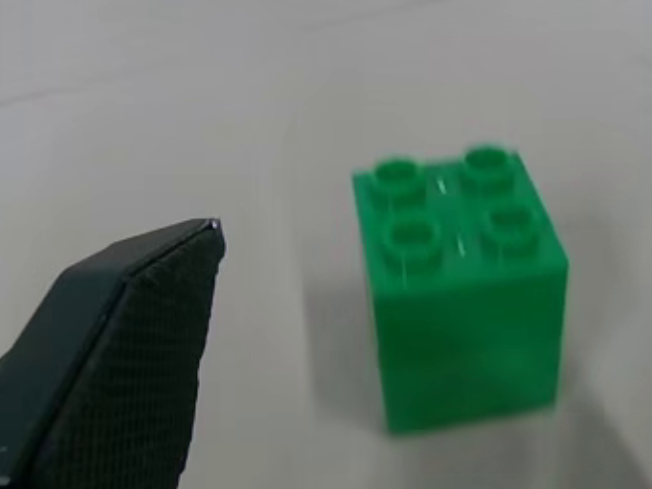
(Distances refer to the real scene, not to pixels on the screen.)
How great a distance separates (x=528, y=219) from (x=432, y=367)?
3.1 centimetres

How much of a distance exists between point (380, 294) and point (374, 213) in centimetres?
2.0

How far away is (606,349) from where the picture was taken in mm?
152

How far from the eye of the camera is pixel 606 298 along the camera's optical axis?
0.160m

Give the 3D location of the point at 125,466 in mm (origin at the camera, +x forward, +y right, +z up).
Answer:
(73, -18, -20)

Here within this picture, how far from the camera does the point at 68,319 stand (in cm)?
7.3

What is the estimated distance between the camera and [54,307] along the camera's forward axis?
2.95 inches

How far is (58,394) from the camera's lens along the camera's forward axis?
66 millimetres

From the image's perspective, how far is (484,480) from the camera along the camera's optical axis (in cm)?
13.5

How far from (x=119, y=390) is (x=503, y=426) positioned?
0.090 meters

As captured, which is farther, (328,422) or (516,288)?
(328,422)

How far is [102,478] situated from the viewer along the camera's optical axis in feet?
0.227

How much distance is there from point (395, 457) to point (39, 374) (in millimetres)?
87

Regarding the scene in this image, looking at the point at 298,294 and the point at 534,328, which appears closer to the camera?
the point at 534,328

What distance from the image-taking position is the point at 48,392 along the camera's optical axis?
0.214 feet

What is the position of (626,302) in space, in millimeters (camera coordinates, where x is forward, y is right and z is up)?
(158, 65, -13)

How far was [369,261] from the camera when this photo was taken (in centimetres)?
12.7

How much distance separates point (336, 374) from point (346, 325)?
1.3 cm

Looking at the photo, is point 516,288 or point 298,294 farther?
point 298,294

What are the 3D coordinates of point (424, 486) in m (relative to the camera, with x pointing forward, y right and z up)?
(0.136, 0.018, -0.043)
